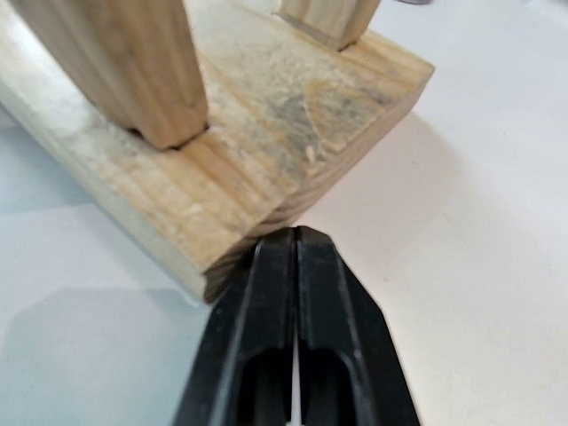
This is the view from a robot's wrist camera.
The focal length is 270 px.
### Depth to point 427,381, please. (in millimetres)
Depth: 79 mm.

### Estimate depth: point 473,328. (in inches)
Somewhere near 4 in.

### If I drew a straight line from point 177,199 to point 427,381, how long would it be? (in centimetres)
They're about 9 cm apart.

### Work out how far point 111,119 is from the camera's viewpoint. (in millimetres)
Roughly 79 mm.

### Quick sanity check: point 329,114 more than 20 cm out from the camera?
No

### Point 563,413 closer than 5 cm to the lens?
No

